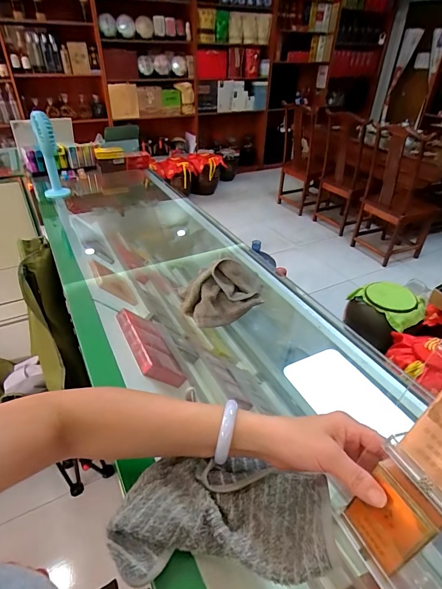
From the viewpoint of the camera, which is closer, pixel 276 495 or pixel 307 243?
pixel 276 495

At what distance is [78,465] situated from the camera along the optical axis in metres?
1.264

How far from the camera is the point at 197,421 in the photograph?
13.08 inches

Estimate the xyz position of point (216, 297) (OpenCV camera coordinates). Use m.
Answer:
(-0.007, 0.005, 0.556)

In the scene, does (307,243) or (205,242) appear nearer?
(205,242)

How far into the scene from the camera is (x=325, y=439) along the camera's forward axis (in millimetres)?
299

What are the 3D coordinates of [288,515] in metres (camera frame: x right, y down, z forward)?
(0.064, 0.210, 0.325)

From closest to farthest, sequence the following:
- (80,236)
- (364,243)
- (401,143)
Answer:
(80,236) < (401,143) < (364,243)

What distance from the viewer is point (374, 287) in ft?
5.493

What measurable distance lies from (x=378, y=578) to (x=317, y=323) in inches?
13.49

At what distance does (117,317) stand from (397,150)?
2370 mm

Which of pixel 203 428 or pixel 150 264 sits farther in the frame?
pixel 150 264

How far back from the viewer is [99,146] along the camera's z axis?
1136 mm

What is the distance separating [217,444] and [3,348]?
4.176 feet

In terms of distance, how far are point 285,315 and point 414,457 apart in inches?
55.10

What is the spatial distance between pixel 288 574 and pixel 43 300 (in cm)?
74.9

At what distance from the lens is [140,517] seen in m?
0.305

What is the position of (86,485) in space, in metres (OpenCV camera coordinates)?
(-0.499, 0.706, 1.264)

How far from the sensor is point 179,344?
0.730 m

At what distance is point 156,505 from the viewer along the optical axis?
31.3cm

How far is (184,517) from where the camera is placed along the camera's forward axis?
1.002ft

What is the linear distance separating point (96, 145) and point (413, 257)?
231.5 cm

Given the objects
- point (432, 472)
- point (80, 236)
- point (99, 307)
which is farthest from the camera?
point (80, 236)
